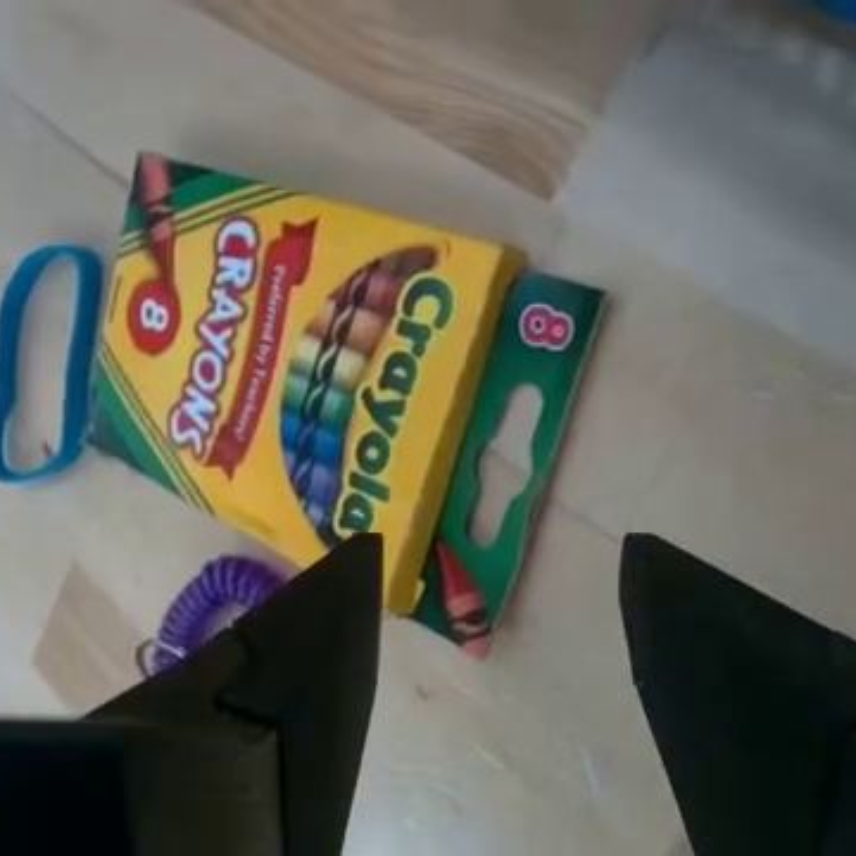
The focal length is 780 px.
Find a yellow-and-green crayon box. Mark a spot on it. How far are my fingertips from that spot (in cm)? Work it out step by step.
Where the fingertips would meet: at (502, 561), depth ≈ 10.9 cm
Yellow-and-green crayon box: at (303, 307), depth ≈ 15.3 cm
Ahead = object depth - fingertip depth = 15.3 - 10.9 = 4.4 cm
Right of the fingertips ≈ -3.5 cm
Down from the fingertips ≈ -4.3 cm
Total distance = √(ahead² + right² + down²) = √(4.4² + (-3.5)² + (-4.3)²) = 7.1 cm
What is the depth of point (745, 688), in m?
0.071
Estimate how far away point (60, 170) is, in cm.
20.8
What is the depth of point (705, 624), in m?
0.078
